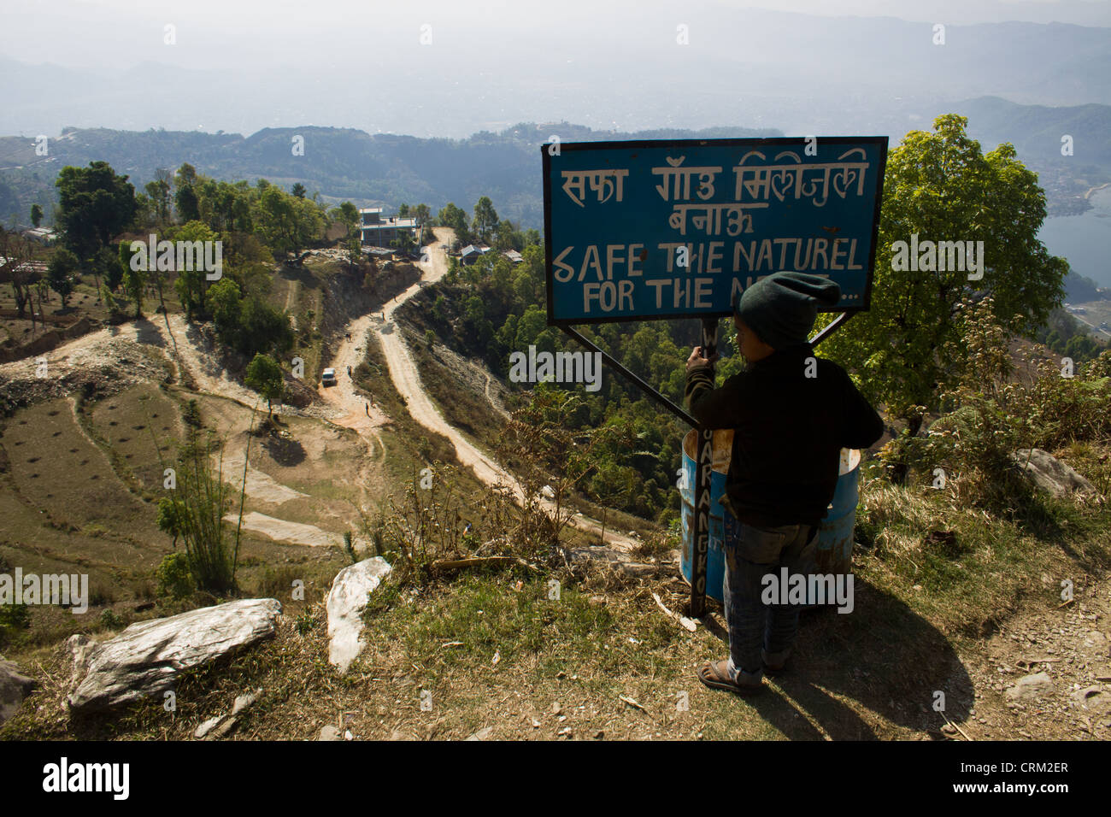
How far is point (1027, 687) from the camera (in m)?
3.682
